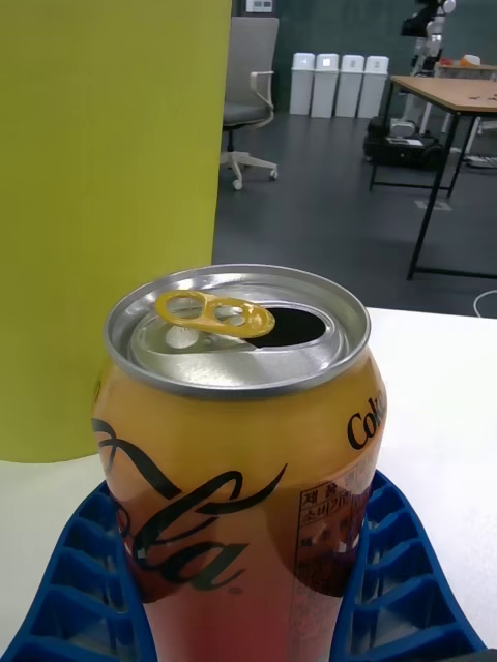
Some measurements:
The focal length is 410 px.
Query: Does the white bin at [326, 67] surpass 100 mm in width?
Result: Yes.
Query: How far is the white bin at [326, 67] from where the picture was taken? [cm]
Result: 435.6
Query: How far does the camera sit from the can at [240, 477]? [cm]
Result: 7.4
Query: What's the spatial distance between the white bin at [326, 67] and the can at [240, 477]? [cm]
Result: 525.9
